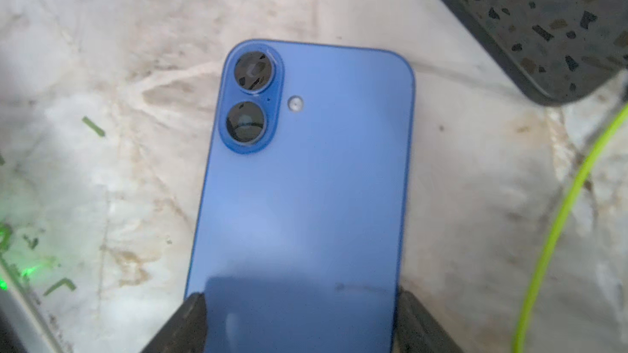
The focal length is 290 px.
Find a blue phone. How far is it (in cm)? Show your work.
Location: (297, 223)
Edges: (198, 218), (402, 236)
Span in the image = √((402 - 198)² + (236 - 218)²) = 205 px
Actual span ≈ 7.0 cm
Depth = focal length × actual span / span in the image = 290 × 7.0 / 205 = 9.9 cm
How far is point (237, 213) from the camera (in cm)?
10.0
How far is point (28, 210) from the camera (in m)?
0.118
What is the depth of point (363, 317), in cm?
9.3
